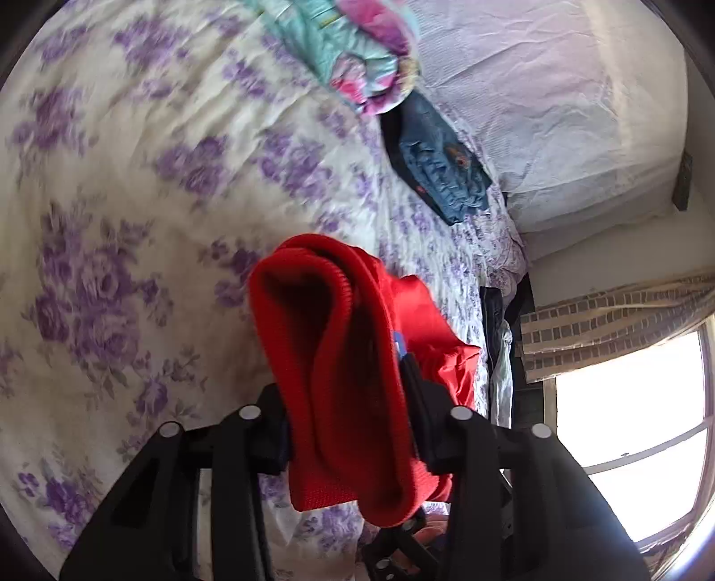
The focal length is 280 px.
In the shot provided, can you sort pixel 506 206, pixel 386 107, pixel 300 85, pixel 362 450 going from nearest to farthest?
1. pixel 362 450
2. pixel 300 85
3. pixel 386 107
4. pixel 506 206

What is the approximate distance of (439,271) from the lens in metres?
0.433

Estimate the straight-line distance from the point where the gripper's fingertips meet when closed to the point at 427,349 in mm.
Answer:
195

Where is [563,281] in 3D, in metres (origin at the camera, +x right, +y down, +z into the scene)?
(0.933, -0.055, 0.971)

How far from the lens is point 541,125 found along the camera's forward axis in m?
0.533

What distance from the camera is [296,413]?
0.268 feet

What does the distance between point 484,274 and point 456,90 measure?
56.0 cm

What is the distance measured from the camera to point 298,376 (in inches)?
3.41

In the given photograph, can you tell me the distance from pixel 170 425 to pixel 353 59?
34.0 cm

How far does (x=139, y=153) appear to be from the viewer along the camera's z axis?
91mm

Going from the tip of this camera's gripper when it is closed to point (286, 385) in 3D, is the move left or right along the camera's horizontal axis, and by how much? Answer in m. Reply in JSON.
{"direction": "left", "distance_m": 0.022}

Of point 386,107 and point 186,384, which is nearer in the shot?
point 186,384

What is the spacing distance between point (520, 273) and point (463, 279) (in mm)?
636

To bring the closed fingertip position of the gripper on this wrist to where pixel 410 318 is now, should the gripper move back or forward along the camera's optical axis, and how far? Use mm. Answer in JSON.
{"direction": "forward", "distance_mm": 160}

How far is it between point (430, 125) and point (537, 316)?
2.854 ft

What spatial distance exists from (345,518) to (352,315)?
151mm

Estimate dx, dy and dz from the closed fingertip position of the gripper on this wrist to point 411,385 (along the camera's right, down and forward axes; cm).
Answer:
(2.1, -0.2, -3.6)

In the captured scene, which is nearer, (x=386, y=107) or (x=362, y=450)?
(x=362, y=450)

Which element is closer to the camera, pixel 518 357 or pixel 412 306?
pixel 412 306

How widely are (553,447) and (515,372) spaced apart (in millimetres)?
1206

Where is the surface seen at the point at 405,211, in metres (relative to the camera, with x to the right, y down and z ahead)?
(0.072, -0.116, 0.373)

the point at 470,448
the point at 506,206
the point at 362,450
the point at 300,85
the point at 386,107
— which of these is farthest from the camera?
the point at 506,206

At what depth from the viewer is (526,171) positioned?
2.216 feet

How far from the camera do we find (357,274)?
3.65 inches

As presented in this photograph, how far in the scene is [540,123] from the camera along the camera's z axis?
529mm

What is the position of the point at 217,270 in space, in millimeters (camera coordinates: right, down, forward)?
(-69, -12, 126)

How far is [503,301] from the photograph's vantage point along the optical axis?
98.0 cm
